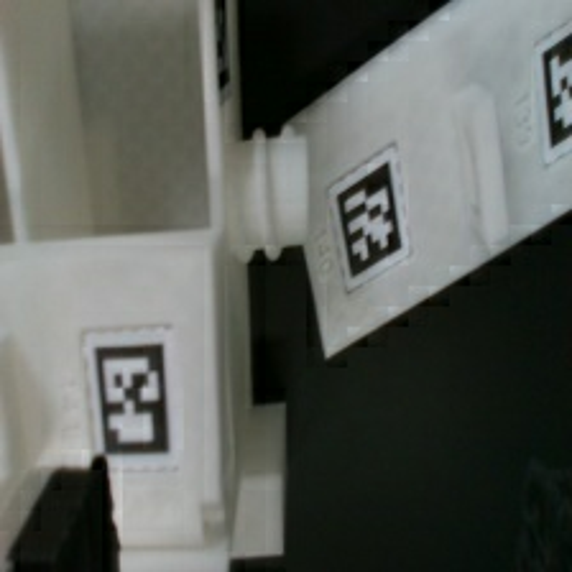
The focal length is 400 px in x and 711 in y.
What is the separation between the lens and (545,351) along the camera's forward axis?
0.569ft

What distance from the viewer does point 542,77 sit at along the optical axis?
0.149 meters

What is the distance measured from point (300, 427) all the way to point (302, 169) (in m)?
0.079

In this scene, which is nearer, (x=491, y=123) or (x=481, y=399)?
(x=491, y=123)

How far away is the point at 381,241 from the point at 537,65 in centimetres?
6.6

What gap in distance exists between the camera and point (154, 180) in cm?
16.0

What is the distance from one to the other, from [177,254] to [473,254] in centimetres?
11.5

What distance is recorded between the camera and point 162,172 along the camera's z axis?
0.159 meters

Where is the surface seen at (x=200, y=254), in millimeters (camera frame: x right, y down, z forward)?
(-26, -4, 116)

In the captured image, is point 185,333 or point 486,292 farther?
point 486,292

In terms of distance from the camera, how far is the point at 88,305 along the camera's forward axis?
0.395ft

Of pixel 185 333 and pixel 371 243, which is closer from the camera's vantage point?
pixel 185 333

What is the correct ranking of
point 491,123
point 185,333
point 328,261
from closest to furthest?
point 185,333, point 491,123, point 328,261

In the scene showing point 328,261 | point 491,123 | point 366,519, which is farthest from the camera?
point 366,519

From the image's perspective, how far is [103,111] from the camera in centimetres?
15.6

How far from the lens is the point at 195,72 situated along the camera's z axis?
5.99 inches

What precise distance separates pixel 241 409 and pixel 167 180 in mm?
59

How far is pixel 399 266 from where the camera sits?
164 mm

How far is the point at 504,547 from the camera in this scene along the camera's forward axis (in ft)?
0.637

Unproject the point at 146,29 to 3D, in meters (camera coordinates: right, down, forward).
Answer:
(-0.053, -0.053, 0.150)

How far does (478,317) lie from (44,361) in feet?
0.531

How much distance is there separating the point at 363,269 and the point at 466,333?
0.157 ft

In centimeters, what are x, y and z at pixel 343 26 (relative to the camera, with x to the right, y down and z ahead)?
(2.0, -5.3, 14.9)
